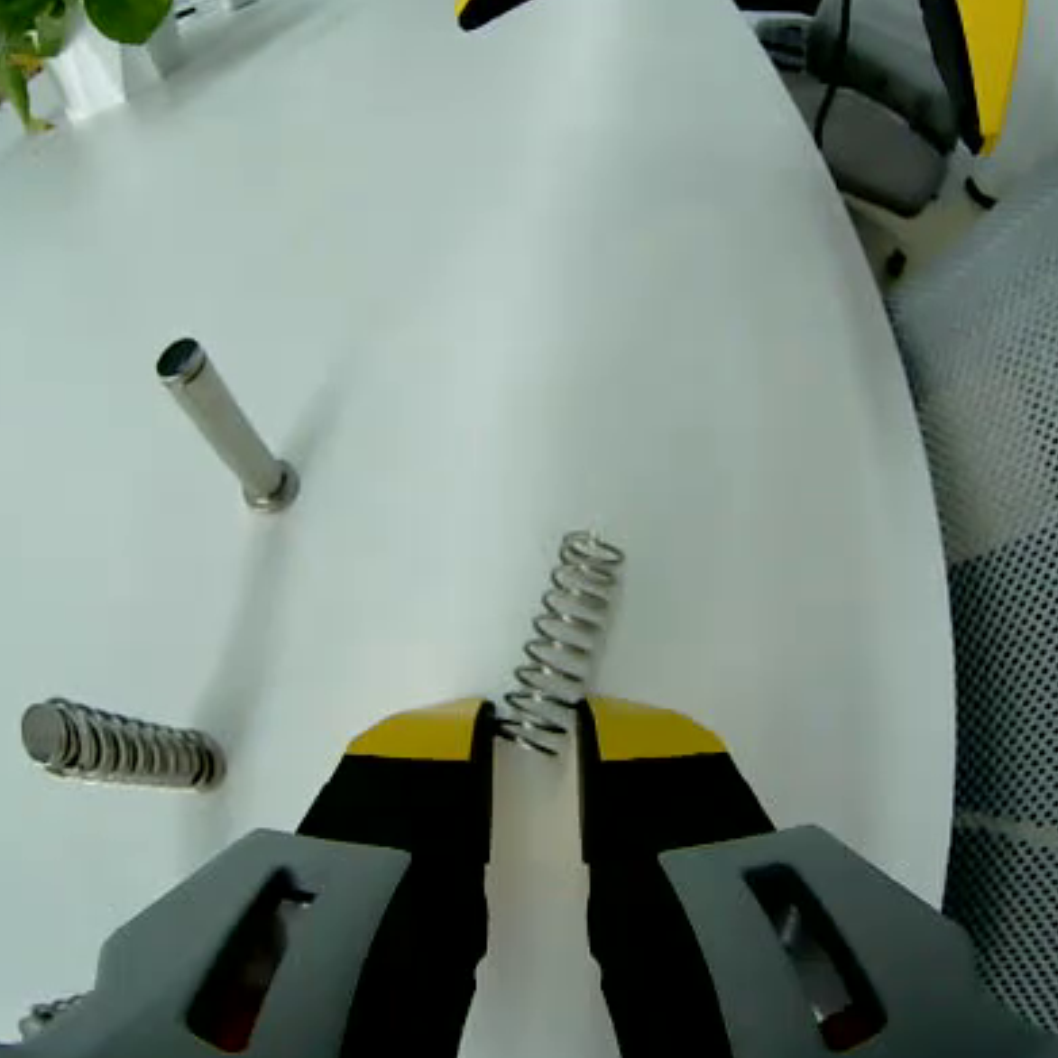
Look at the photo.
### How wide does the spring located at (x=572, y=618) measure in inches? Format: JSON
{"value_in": 0.6}

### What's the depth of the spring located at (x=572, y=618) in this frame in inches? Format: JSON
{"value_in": 5.3}

